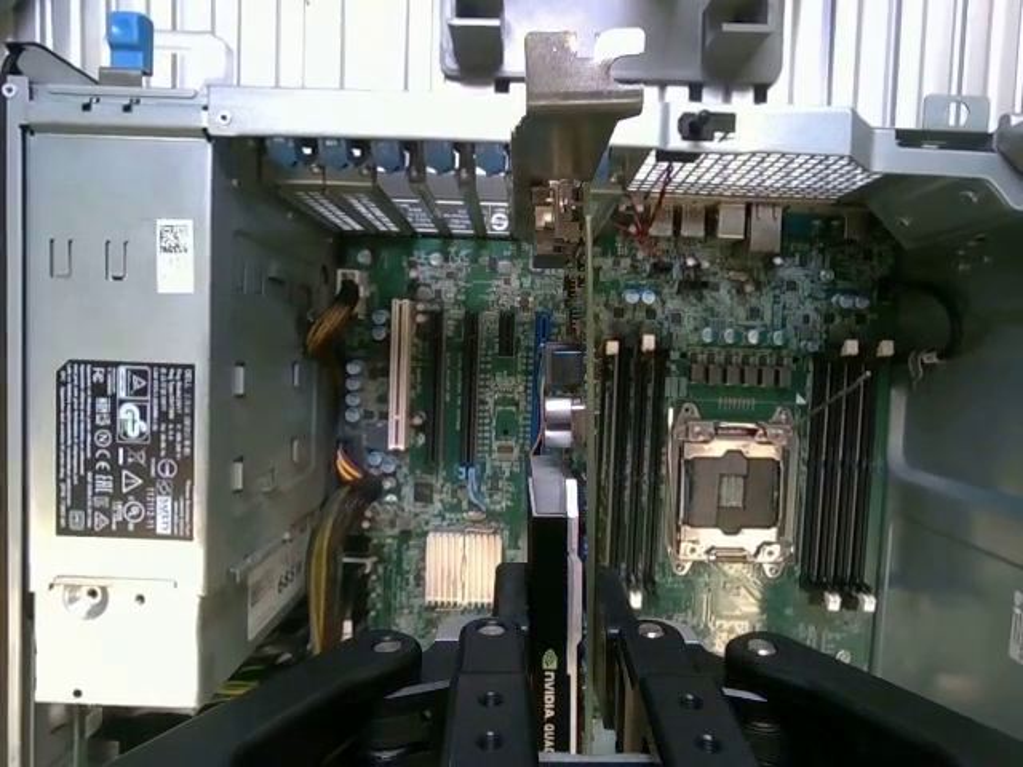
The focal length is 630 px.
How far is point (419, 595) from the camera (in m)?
0.378
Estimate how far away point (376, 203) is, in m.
0.291
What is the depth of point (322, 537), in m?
0.292
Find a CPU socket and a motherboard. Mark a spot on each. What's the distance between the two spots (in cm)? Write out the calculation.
CPU socket: pixel (732, 467), depth ≈ 37.0 cm
Motherboard: pixel (740, 408), depth ≈ 36.9 cm
Difference across the image ≈ 3.5 cm
Depth difference = 37.0 − 36.9 = 0.1 cm
Straight-line distance = √(difference across the image² + depth difference²) = √(3.5² + 0.1²) = 3.5 cm
